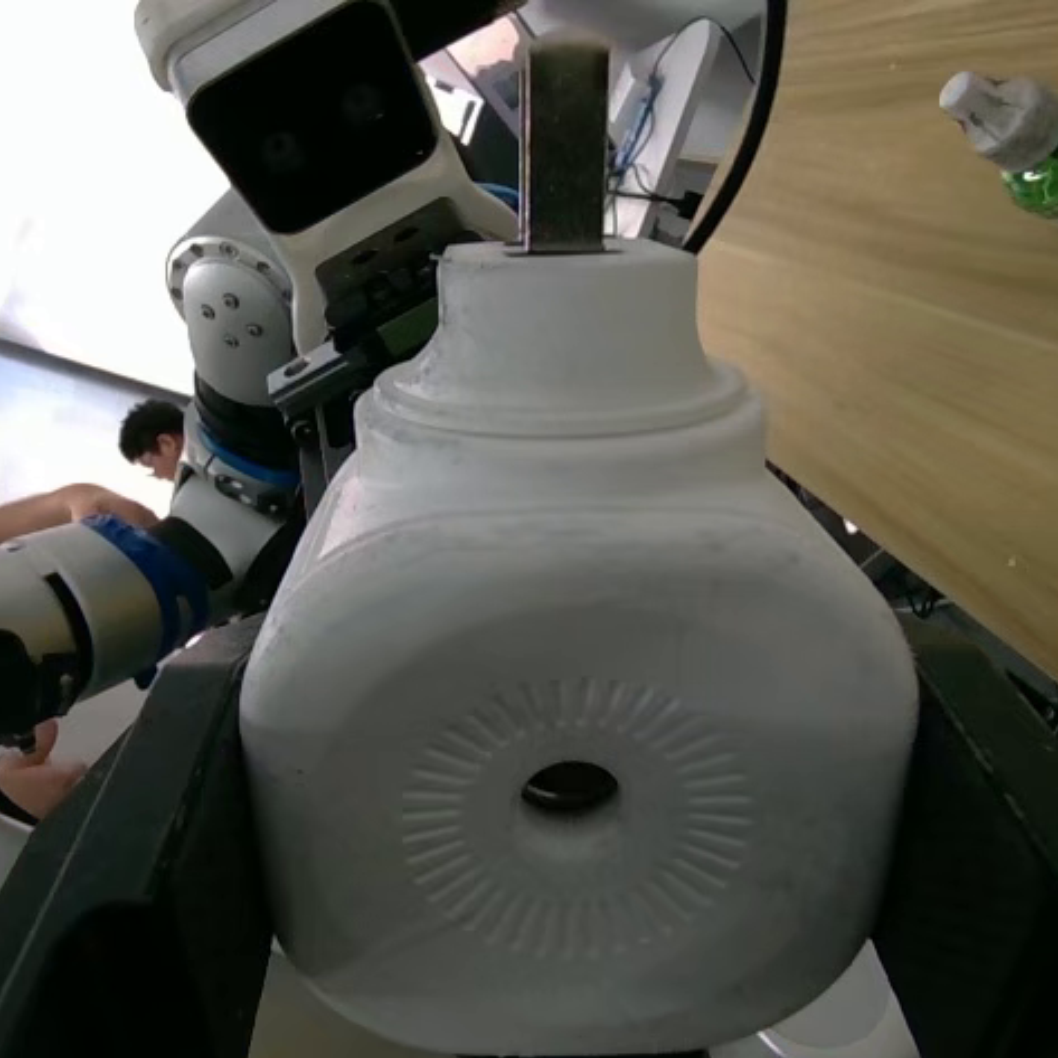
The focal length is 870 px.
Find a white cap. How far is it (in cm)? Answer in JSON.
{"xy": [1014, 121], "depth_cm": 29.2}
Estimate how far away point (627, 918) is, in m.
0.077
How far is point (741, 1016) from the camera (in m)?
0.079
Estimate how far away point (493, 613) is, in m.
0.065
